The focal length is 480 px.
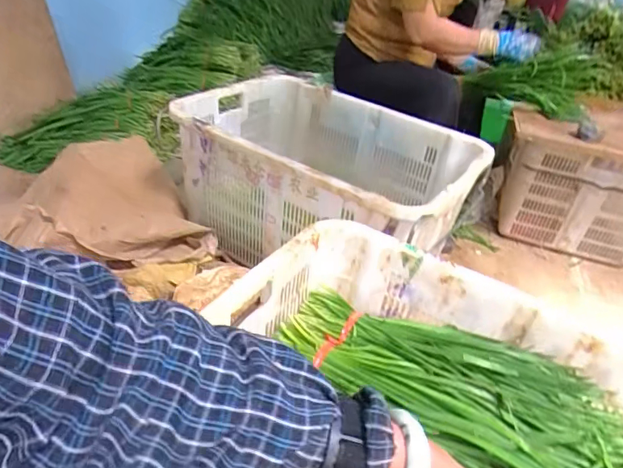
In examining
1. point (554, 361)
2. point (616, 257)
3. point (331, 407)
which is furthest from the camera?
point (616, 257)

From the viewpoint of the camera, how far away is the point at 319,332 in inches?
29.10

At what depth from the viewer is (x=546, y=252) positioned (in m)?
1.374

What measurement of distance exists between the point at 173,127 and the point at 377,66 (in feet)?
1.979

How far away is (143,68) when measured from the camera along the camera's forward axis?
162.4 cm

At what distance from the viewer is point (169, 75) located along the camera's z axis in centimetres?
152.2

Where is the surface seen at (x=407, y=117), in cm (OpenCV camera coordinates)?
(22.6, -27.3, 113.4)

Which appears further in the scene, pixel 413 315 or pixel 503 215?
pixel 503 215

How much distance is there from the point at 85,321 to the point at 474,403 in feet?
1.624

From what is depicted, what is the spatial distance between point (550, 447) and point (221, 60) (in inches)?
51.65

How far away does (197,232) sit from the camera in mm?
1092

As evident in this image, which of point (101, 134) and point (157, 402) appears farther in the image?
point (101, 134)

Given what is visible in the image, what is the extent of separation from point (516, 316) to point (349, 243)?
0.263 meters

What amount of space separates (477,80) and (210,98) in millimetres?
697

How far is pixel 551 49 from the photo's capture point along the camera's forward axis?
1384 millimetres

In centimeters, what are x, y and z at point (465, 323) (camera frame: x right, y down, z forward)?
(23.1, 13.4, 72.9)

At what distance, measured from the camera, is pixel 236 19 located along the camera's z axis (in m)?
1.749

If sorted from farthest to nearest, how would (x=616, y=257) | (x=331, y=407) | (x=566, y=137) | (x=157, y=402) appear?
(x=616, y=257)
(x=566, y=137)
(x=331, y=407)
(x=157, y=402)

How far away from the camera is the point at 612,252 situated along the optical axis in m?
1.339

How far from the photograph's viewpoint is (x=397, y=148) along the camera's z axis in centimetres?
119.0

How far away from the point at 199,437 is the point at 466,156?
953 millimetres

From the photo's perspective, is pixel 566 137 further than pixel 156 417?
Yes

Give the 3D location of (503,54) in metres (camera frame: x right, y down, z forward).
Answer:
(0.491, -0.460, 1.240)
